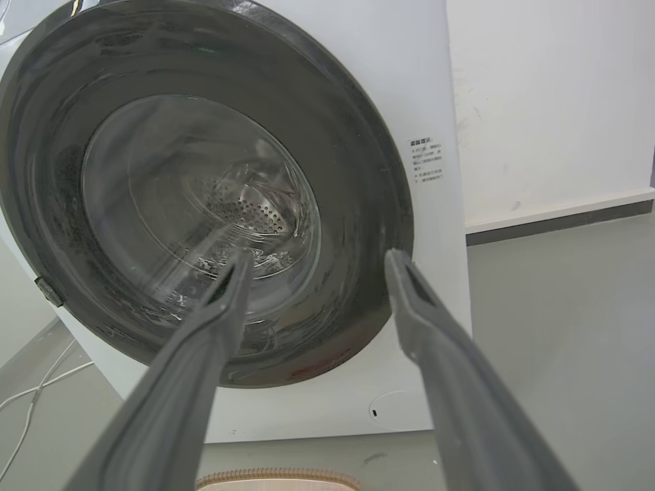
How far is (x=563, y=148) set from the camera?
0.879 meters

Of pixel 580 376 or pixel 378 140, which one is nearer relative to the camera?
pixel 378 140

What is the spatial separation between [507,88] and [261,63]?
0.748m

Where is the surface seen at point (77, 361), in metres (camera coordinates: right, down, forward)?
(-0.833, 0.388, 1.067)

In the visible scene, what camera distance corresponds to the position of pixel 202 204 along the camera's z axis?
460 mm

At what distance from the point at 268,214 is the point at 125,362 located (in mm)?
379

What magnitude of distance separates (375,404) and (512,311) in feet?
1.440

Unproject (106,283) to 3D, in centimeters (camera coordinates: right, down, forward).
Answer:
(-31.3, 5.4, 45.9)

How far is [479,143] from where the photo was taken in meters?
0.888

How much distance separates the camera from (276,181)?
42.4cm

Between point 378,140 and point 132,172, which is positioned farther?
point 132,172

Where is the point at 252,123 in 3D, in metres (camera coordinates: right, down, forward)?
(-0.082, -0.133, 0.359)

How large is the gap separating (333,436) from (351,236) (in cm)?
46.3

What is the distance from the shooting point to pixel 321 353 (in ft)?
1.482

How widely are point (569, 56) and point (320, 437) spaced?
994 mm

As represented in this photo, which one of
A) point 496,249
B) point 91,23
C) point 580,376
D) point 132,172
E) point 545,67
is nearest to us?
point 91,23

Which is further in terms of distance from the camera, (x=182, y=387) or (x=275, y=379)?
(x=275, y=379)

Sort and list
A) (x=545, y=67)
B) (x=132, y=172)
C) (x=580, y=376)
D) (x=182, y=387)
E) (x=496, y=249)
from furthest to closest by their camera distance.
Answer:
(x=496, y=249) → (x=545, y=67) → (x=580, y=376) → (x=132, y=172) → (x=182, y=387)

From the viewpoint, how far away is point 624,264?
82.1 cm

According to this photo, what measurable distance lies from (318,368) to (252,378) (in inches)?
3.97

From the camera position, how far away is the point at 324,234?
38.6cm

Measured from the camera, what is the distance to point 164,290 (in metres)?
0.492

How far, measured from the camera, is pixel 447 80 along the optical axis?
313 mm
